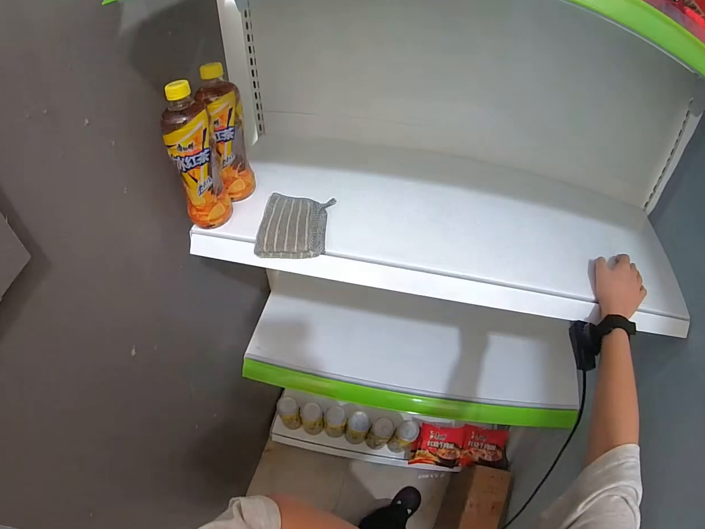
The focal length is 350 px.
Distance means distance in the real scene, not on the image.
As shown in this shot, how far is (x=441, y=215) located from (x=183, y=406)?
585 millimetres

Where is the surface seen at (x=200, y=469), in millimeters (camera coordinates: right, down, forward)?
(-351, 504, 678)

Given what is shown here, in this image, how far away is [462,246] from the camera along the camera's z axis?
1.571ft

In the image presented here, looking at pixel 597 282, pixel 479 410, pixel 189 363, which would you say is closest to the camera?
pixel 597 282

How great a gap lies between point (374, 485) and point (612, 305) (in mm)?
1203

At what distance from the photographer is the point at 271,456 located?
1259 millimetres

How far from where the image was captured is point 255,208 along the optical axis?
504 millimetres

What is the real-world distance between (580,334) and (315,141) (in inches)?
22.71

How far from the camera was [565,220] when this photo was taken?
0.517 m

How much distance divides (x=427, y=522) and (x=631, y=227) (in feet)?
4.315

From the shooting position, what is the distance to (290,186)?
0.552 m

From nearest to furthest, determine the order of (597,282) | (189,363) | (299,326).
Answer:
1. (597,282)
2. (189,363)
3. (299,326)

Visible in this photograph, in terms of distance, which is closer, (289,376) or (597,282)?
(597,282)

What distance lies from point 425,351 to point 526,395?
307 mm

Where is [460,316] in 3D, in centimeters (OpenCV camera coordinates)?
(30.4, 14.3, 93.3)

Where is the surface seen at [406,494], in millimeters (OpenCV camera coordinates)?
(257, 958, 1215)

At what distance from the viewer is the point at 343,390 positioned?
2.587ft

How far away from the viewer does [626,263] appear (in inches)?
16.95

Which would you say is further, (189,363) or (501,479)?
(501,479)

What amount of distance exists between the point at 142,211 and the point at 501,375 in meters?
0.864

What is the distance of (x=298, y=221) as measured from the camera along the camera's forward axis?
0.477 meters

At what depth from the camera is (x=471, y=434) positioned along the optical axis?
1197mm

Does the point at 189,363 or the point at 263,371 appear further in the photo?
the point at 263,371
